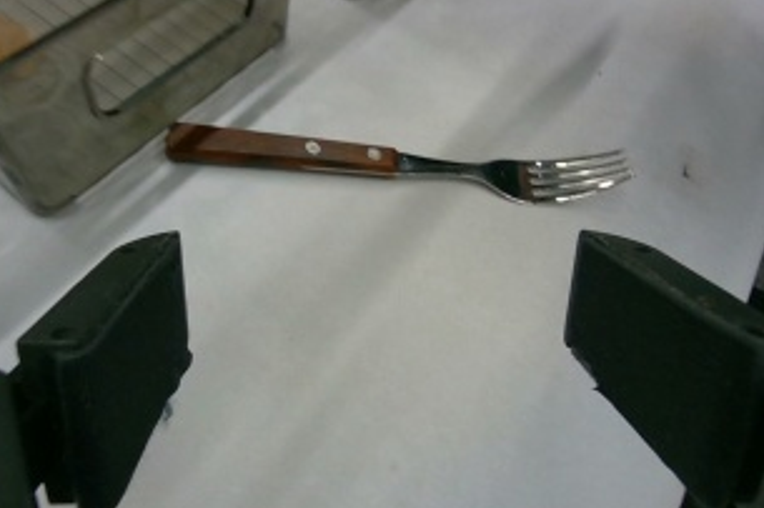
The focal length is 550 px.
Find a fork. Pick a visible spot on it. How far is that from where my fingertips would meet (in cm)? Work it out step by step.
Where the fingertips would meet: pixel (381, 261), depth: about 11.4 cm
Fork: pixel (394, 163), depth: about 23.8 cm
Ahead = object depth - fingertip depth = 23.8 - 11.4 = 12.4 cm
Right of the fingertips: about 1.6 cm
Down from the fingertips: about -3.5 cm
Distance = sqrt(ahead^2 + right^2 + down^2) = sqrt(12.4^2 + 1.6^2 + (-3.5)^2) = 13.0 cm
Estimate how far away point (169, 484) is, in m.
0.17
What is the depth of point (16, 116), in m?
0.17
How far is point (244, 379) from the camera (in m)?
0.19
